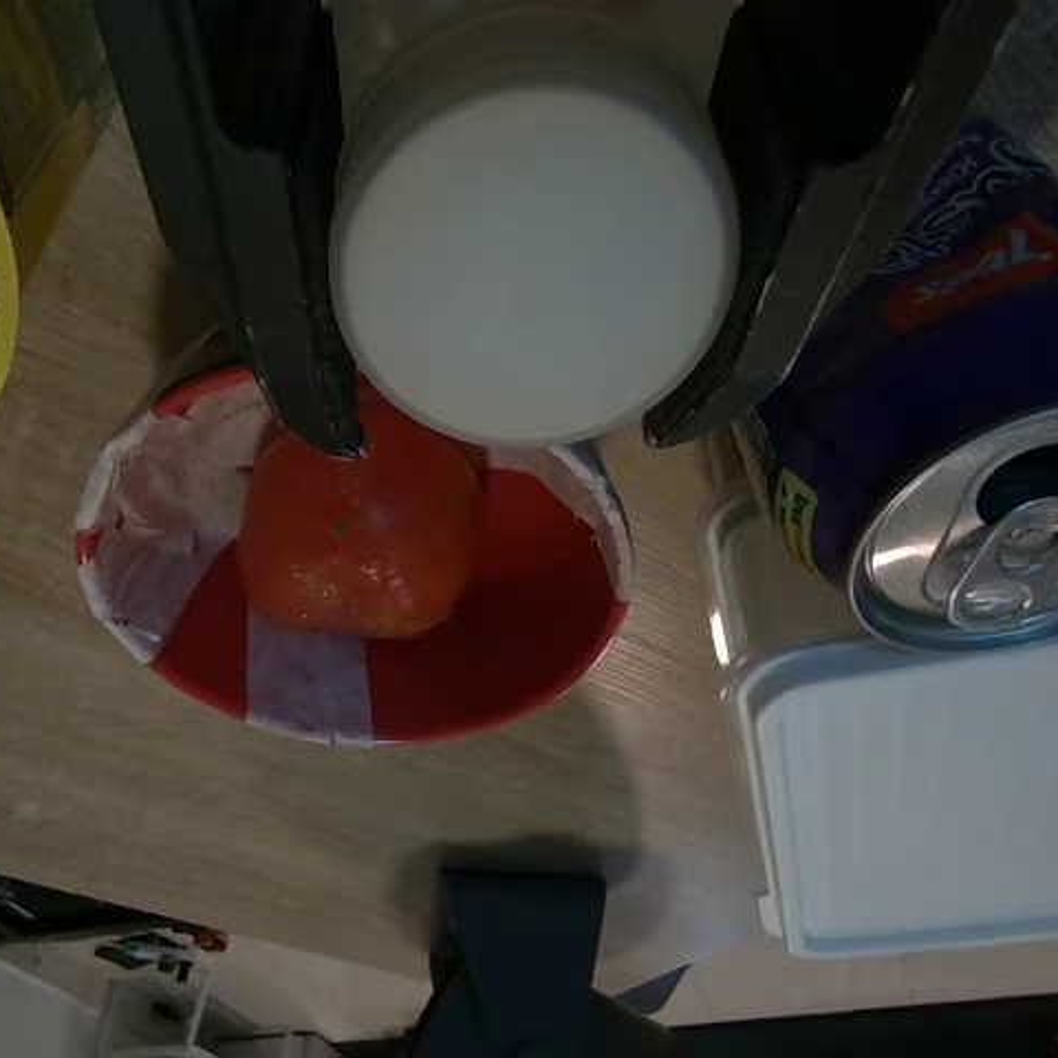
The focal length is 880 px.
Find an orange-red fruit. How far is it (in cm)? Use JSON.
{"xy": [366, 532], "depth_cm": 22.6}
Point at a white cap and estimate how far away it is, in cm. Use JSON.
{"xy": [534, 245], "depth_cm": 7.2}
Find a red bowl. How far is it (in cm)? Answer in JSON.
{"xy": [366, 649], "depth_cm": 26.1}
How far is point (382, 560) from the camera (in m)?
0.231
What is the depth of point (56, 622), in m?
0.339
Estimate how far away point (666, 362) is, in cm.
7.9
